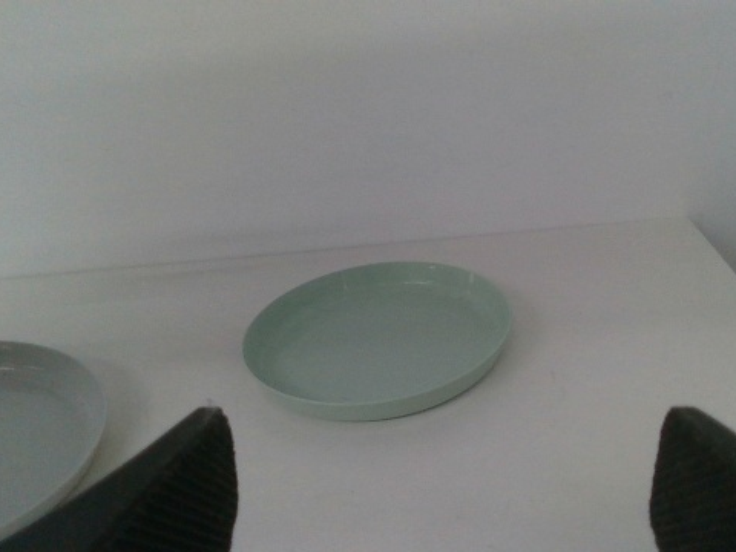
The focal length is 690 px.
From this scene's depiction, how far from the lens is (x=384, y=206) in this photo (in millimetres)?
625

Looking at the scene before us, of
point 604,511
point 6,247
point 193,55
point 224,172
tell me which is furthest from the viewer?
point 6,247

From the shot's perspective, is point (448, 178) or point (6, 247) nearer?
point (448, 178)

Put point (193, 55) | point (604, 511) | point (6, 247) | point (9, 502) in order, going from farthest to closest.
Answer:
point (6, 247) > point (193, 55) > point (9, 502) > point (604, 511)

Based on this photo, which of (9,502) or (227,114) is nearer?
(9,502)

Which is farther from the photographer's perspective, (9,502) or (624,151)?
(624,151)

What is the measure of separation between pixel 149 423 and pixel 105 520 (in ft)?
1.24

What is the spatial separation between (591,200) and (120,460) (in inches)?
17.02

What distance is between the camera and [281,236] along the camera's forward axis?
646 mm

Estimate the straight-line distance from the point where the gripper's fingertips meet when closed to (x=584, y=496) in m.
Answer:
0.25

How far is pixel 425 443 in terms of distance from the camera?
38.3cm

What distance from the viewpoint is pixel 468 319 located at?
49.1 cm

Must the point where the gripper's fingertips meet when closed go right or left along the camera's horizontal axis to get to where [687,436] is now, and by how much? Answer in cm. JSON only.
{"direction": "right", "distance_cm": 3.6}

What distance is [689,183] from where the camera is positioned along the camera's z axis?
59.5 cm

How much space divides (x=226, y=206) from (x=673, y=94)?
39.6 centimetres

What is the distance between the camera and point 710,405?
0.38 metres

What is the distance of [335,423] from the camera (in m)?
0.41

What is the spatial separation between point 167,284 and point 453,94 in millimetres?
300

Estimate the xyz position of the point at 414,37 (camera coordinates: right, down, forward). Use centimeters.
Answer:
(3.8, -19.2, 55.9)

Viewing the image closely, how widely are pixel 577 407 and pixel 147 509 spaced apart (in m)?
0.34

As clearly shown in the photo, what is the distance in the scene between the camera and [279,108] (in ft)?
1.94

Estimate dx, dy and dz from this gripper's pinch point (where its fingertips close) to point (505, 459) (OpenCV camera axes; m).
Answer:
(0.060, 0.064, 0.246)

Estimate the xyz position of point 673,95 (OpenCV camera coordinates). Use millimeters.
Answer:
(252, -148, 563)

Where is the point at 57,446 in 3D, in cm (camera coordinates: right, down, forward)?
(-18.6, 10.3, 42.6)

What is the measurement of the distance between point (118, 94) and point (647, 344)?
1.523 ft

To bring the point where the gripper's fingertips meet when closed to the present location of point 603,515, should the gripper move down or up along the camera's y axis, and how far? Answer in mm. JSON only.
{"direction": "down", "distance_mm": 80}

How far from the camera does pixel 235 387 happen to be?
1.514 feet
